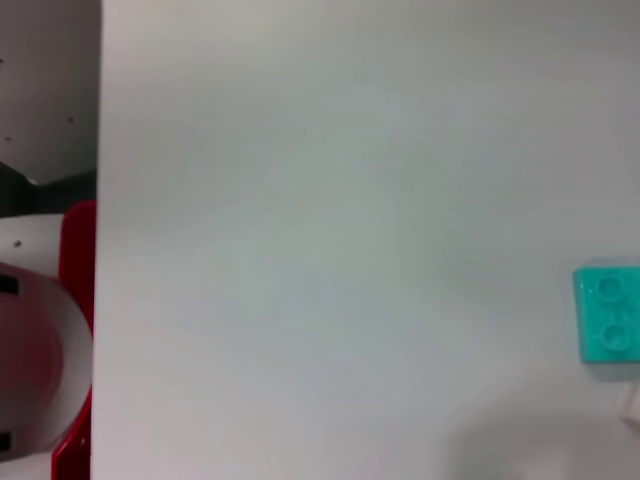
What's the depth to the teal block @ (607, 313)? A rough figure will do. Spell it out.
Two hundred three millimetres.
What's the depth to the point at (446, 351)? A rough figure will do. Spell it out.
Two hundred fourteen millimetres.
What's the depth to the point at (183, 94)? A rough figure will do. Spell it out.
Two hundred fifty millimetres.
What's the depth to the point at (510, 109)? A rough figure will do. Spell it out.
Two hundred thirty-two millimetres.
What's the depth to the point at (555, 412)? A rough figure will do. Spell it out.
Two hundred five millimetres.
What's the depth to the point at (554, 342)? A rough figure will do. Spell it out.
Two hundred ten millimetres.
